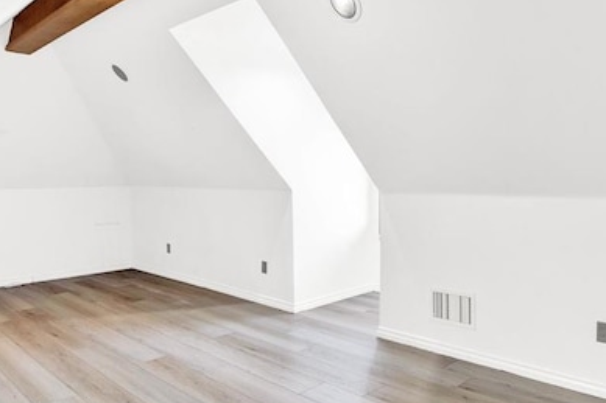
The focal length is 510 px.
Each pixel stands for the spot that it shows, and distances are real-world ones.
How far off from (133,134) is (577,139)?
3.64 metres

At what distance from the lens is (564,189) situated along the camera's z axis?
2435 millimetres

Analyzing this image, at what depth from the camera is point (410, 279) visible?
314 centimetres

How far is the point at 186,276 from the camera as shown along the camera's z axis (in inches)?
197

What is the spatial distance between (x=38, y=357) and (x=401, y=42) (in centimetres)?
266

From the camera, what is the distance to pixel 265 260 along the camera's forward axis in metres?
4.15

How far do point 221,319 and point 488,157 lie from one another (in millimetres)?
2216

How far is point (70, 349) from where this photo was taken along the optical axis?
3146 mm

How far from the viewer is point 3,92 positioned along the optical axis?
416 cm

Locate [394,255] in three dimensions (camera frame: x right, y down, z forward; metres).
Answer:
(0.58, 0.34, 3.21)

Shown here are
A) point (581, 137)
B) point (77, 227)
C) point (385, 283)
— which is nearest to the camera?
point (581, 137)

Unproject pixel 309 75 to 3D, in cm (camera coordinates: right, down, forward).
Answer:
(4, -71, 287)

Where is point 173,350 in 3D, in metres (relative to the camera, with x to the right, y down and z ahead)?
(-0.78, 0.90, 3.10)

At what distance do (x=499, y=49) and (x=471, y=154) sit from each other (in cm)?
65

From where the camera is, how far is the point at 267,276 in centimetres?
414

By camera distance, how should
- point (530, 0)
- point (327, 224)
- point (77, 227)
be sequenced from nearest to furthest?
point (530, 0)
point (327, 224)
point (77, 227)

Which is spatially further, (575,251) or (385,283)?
(385,283)

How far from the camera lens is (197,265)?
4856mm

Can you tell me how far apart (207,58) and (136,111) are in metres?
1.22

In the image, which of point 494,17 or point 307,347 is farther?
point 307,347

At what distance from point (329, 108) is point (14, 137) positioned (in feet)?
10.1

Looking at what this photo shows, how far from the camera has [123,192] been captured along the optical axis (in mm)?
5692

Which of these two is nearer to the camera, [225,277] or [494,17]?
[494,17]
